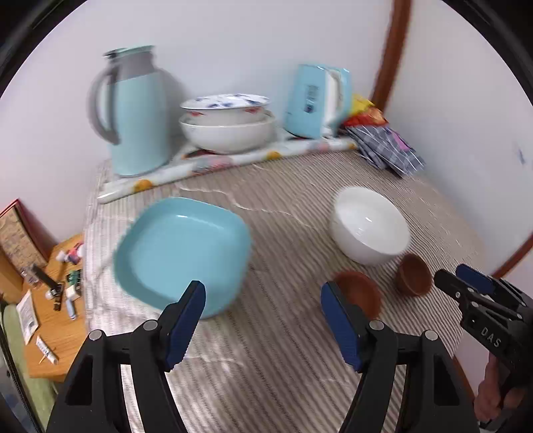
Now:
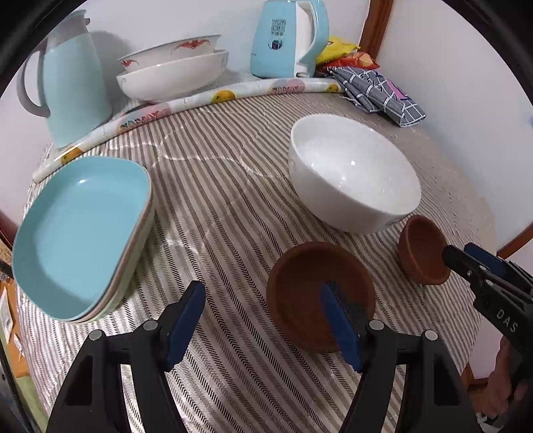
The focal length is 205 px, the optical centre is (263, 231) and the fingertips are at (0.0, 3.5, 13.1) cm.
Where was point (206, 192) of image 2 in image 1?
[274, 237]
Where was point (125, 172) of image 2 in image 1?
[220, 216]
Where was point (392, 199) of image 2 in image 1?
[391, 243]
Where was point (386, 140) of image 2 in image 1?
[389, 202]
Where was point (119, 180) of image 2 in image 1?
[213, 222]
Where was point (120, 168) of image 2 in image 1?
[214, 212]
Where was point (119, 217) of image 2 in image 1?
[217, 249]
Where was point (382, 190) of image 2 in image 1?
[385, 237]
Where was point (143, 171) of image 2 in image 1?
[237, 217]
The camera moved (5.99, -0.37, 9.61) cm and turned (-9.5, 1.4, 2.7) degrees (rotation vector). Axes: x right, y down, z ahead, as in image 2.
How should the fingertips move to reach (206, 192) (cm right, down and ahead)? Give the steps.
Match in image 1: (274, 237)
Lens distortion: small
With the camera's turn undone = (274, 237) rotated by (9.5, -1.4, -2.7) degrees = (269, 202)
Disparity in x = 269 - 206 = 63 px
Pixels from centre = 269 - 263 = 6 px
Depth = (focal length · move right - pixels from centre · move ahead) / disparity = (205 · 5.99 - 6 · 9.61) / 63 = (1227.95 - 57.66) / 63 = 1170.29 / 63 = 18.6 cm
Right of the camera ≈ -5.4 cm
Down from the camera ≈ -3.6 cm
From the fingertips = (right, down, depth) - fingertips = (-5.4, -3.6, 18.6) - (0.0, 3.5, 13.1) = (-5.4, -7.1, 5.5) cm
If I closed now, would that point be between the fingertips? no
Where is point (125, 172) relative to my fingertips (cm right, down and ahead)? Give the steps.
Match in image 1: (220, 216)
Lens distortion: too large to triangulate
Estimated depth ≈ 14.3 cm
Right of the camera ≈ -11.9 cm
Down from the camera ≈ -5.1 cm
From the fingertips = (right, down, depth) - fingertips = (-11.9, -5.1, 14.3) - (0.0, 3.5, 13.1) = (-11.9, -8.6, 1.2) cm
If I closed now, would that point be between the fingertips? no
